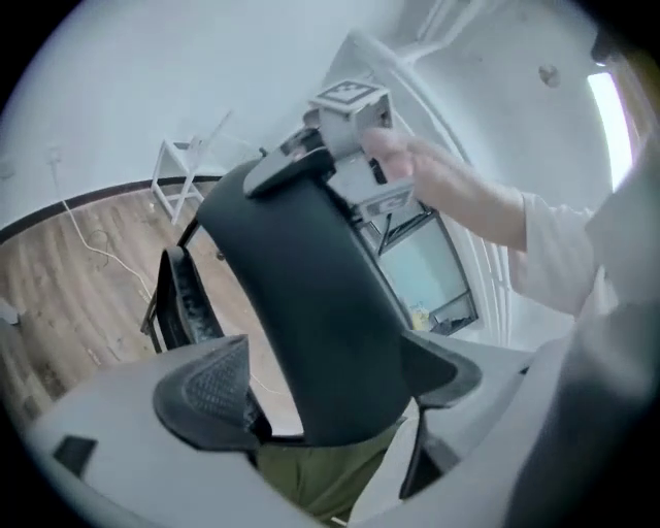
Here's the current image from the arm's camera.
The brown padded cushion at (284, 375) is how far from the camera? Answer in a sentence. I can't find the brown padded cushion in this picture.
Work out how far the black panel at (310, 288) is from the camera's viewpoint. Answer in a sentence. Its depth is about 14.8 cm.
